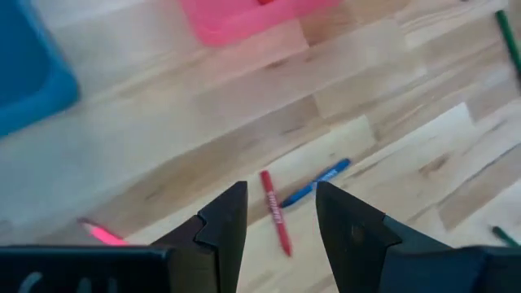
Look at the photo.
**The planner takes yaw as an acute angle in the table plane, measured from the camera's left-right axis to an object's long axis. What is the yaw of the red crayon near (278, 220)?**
72°.

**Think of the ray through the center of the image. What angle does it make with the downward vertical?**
15°.

